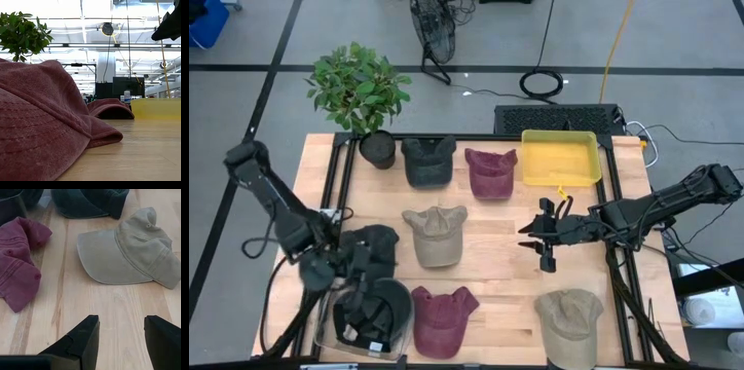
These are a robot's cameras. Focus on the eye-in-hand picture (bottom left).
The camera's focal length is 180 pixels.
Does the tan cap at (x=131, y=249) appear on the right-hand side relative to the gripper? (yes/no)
yes
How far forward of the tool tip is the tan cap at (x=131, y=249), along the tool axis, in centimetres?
22.9 cm
